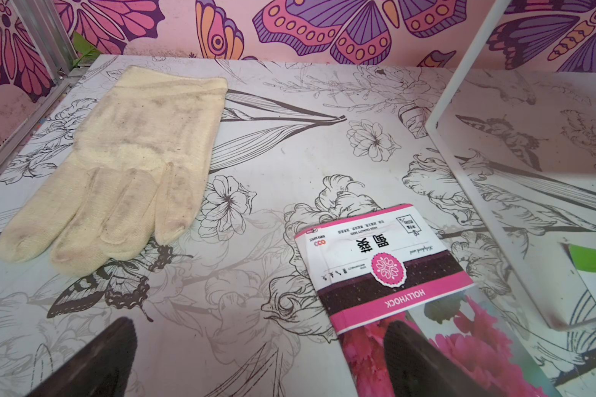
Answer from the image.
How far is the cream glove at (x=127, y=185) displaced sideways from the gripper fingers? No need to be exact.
left: 0.11 m

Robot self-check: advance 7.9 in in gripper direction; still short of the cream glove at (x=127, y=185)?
no

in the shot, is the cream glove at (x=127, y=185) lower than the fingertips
no

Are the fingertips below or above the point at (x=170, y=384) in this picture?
above

